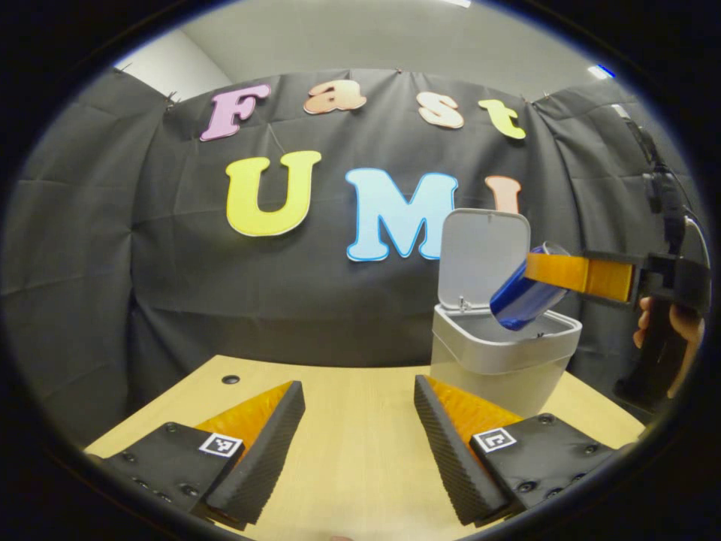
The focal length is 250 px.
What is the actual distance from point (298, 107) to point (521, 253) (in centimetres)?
105.6

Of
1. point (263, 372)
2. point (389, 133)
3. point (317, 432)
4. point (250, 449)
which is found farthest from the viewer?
point (389, 133)

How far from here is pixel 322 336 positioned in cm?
82.0

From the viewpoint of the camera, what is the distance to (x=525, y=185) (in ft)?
2.777

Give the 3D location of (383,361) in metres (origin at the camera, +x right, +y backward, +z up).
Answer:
(0.087, -0.822, -0.380)

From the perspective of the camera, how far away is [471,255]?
1.517 ft

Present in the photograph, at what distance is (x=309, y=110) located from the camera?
80.1 centimetres

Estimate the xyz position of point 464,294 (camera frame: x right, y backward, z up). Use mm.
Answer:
(217, -465, -54)

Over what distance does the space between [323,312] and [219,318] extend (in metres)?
0.425

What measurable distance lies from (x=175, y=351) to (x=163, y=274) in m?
0.409

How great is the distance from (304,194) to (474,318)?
707mm

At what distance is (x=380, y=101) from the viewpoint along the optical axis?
0.801 metres

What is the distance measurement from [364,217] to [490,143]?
0.730 meters

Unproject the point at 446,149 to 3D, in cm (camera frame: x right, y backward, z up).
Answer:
(35.4, -82.3, 56.1)

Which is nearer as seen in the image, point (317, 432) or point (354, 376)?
point (317, 432)

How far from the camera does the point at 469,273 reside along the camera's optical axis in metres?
0.465

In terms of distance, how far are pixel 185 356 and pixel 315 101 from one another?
56.07 inches

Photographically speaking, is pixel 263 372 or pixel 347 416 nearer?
pixel 347 416

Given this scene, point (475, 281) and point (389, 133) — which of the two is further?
point (389, 133)

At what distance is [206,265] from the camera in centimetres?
79.9

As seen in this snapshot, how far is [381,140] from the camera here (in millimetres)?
813

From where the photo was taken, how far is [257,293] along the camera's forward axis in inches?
31.91

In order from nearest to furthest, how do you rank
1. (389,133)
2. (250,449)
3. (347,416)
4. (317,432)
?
(250,449) → (317,432) → (347,416) → (389,133)
